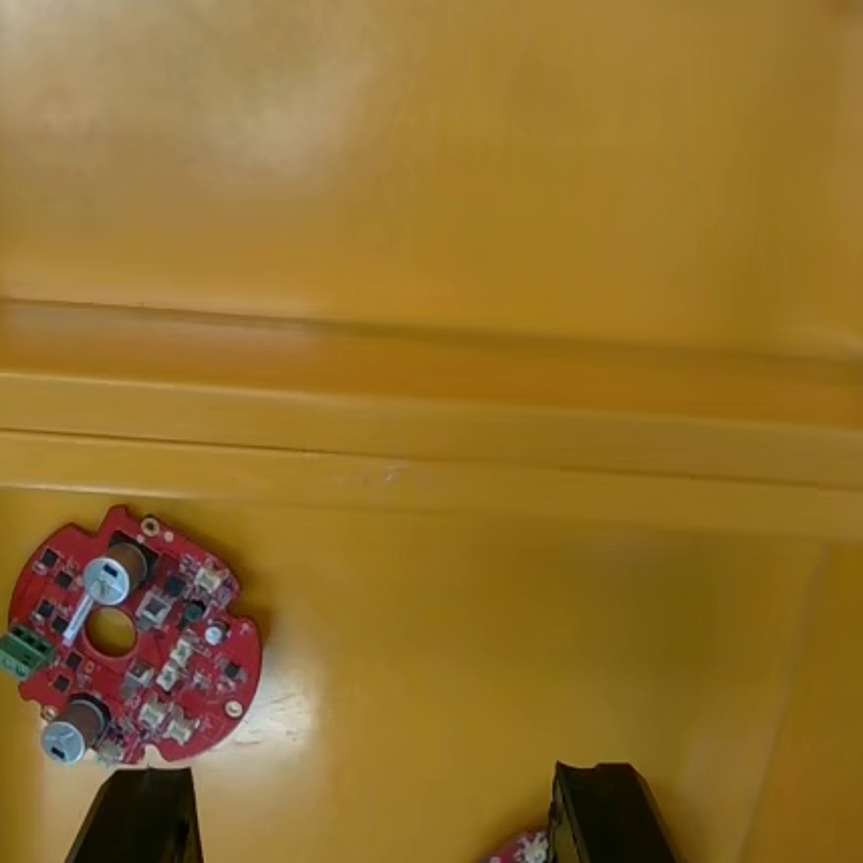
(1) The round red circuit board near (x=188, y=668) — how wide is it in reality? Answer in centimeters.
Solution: 9.1 cm
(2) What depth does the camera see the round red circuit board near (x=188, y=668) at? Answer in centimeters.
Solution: 26.9 cm
